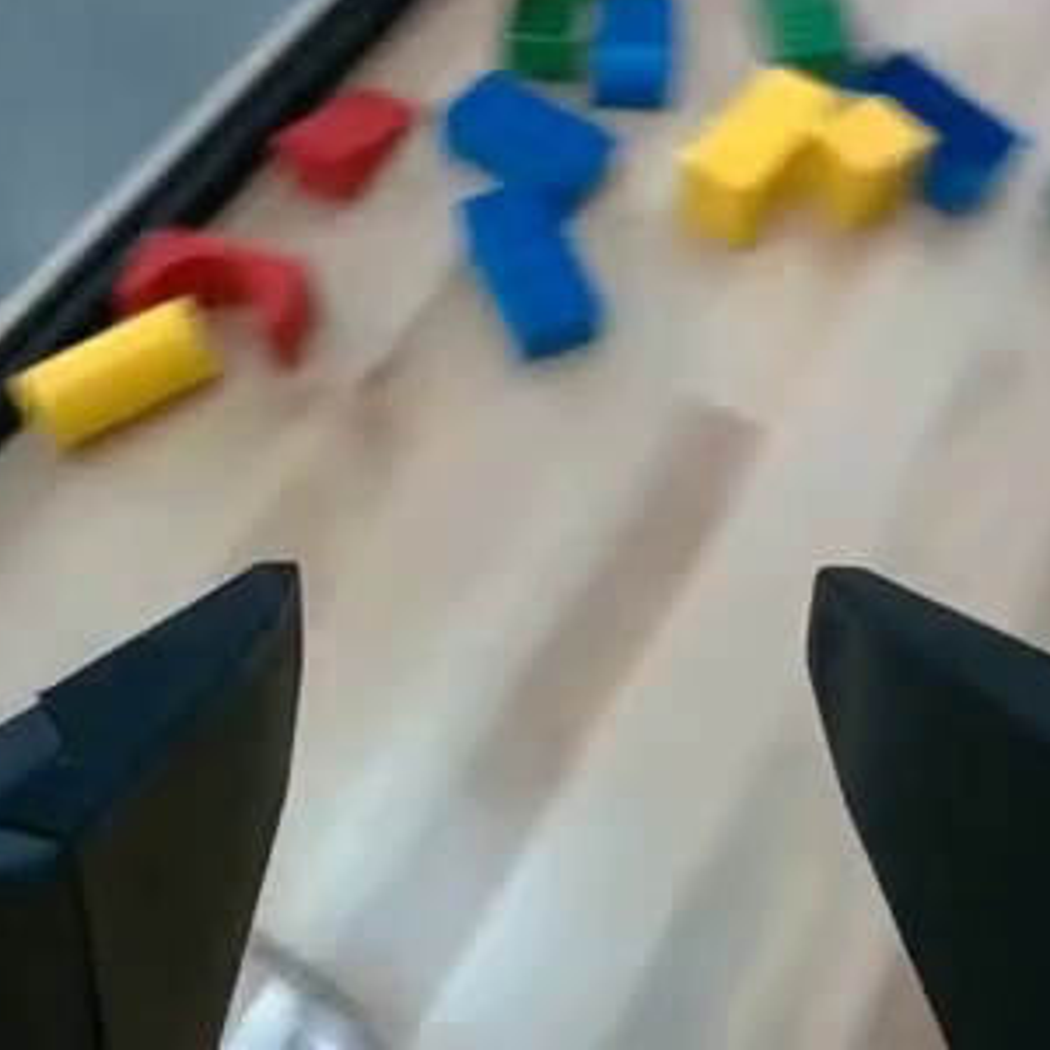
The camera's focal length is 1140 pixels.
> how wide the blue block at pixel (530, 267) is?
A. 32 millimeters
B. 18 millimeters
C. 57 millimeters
A
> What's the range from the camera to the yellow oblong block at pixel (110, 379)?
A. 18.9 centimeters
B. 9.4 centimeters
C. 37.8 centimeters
C
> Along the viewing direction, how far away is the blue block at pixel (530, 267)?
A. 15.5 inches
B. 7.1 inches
A
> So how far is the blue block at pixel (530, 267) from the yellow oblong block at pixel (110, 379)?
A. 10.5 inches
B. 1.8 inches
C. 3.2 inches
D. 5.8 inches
D
